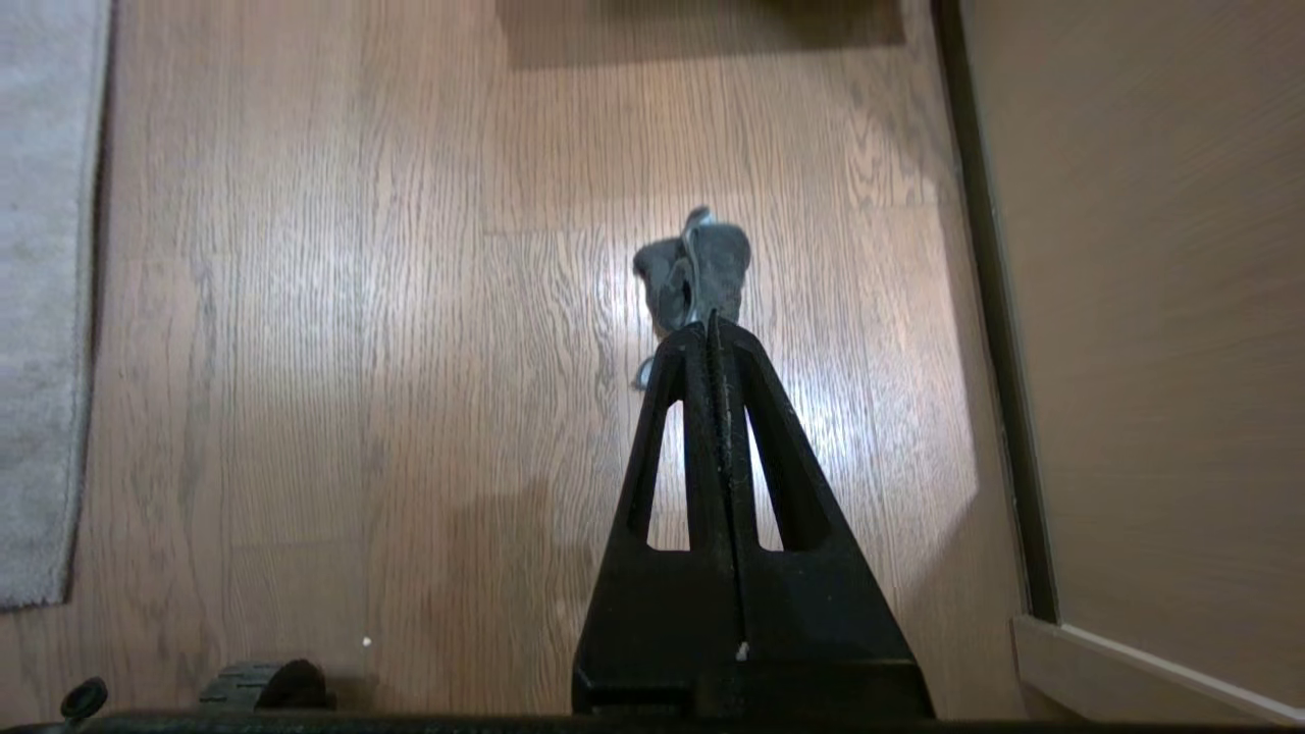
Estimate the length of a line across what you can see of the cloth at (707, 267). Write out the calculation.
Actual size ≈ 11.1 cm
Edges: (645, 290), (751, 252)
Size in pixels = √((751 - 645)² + (290 - 252)²) = 113 px
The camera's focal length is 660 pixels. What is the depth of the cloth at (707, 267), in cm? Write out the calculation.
Distance from the camera = focal length × actual size / size in pixels = 660 × 11.1 / 113 = 64.8 cm
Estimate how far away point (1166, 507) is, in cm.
43.5
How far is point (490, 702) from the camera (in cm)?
58.5
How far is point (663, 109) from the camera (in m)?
0.706
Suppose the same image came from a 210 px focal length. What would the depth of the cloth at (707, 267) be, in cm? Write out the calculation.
Distance from the camera = focal length × actual size / size in pixels = 210 × 11.1 / 113 = 20.6 cm
